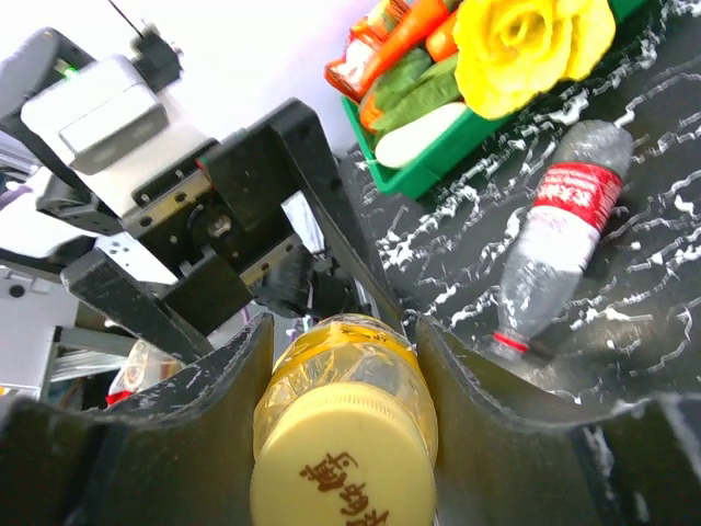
> whats closer to the camera the spot at pixel 615,370 or the spot at pixel 317,94
[A] the spot at pixel 615,370
[B] the spot at pixel 317,94
[A] the spot at pixel 615,370
> Along the viewing direction, how far away is the spot at pixel 629,391?
[A] 19.0 cm
[B] 10.3 cm
[C] 34.8 cm
[C] 34.8 cm
> Assess if the spot at pixel 397,481 is at a larger distance from the camera than the spot at pixel 401,252.
[A] Yes
[B] No
[B] No
> So which is further, the spot at pixel 204,459 or the spot at pixel 144,187?
[A] the spot at pixel 204,459
[B] the spot at pixel 144,187
[B] the spot at pixel 144,187
> What is the distance between the spot at pixel 317,94 and the spot at pixel 401,252, measured point to point?
[A] 110.9 cm
[B] 31.7 cm
[C] 59.3 cm
[D] 16.9 cm
[B] 31.7 cm
> If you stretched a string from the spot at pixel 144,187 straight to the spot at pixel 615,370, how long would it be?
[A] 57.5 cm
[B] 37.8 cm
[C] 24.8 cm
[B] 37.8 cm
> How far are the spot at pixel 629,391 and the spot at pixel 397,481 from each other?
[A] 64.2 cm
[B] 35.3 cm
[B] 35.3 cm
